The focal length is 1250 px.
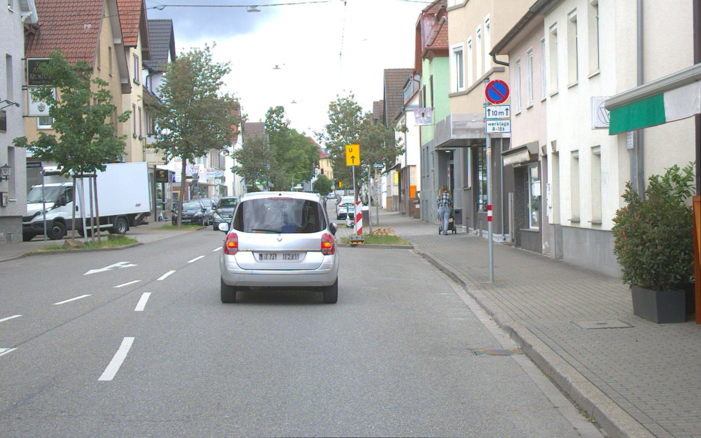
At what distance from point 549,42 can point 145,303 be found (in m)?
13.6

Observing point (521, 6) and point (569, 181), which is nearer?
point (569, 181)

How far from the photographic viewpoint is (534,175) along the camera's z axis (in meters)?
32.2

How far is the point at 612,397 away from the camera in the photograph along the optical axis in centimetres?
905

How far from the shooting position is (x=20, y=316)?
1603 cm

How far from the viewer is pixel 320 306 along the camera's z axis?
17.2 meters

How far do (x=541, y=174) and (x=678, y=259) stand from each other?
18134 millimetres

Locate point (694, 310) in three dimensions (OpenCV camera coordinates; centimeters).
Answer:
(368, 101, 1329)

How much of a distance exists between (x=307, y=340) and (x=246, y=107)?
162ft

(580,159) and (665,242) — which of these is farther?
(580,159)

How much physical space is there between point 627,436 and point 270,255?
925 cm

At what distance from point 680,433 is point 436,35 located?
5364 centimetres

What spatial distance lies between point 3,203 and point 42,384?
32.6m

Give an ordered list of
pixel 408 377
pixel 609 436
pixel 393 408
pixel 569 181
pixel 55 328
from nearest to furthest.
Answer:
pixel 609 436, pixel 393 408, pixel 408 377, pixel 55 328, pixel 569 181

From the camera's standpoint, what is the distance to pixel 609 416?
27.1 feet

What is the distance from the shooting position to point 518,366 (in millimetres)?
11373

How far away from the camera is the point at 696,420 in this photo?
26.5 feet

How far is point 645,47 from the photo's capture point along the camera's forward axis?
19.5 metres

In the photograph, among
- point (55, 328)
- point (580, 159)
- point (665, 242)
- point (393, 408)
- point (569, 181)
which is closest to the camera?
point (393, 408)

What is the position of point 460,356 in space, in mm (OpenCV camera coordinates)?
(1095, 1367, 12156)

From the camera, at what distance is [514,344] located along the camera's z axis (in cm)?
1316

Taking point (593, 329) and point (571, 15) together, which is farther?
point (571, 15)

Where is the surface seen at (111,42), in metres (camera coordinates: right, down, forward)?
(-11.43, -8.25, 60.47)
